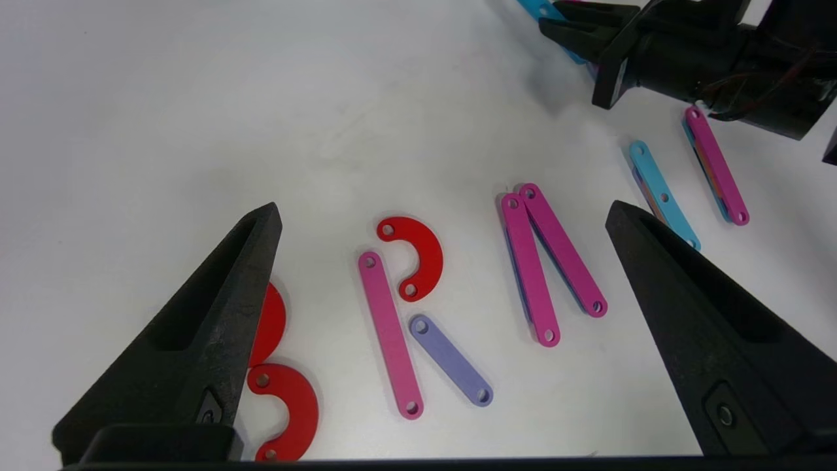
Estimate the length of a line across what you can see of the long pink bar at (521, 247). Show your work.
True size ≈ 13.0 cm
Edge pixels: (507, 194), (549, 346)
Size in pixels = √((549 − 507)² + (346 − 194)²) = 158 px
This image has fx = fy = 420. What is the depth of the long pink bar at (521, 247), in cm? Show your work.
Depth = focal length × true size / size in pixels = 420 × 13.0 / 158 = 34.6 cm
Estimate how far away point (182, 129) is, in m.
0.319
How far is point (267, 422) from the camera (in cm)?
29.2
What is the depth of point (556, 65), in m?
0.411
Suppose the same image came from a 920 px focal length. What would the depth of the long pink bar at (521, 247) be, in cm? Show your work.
Depth = focal length × true size / size in pixels = 920 × 13.0 / 158 = 75.7 cm
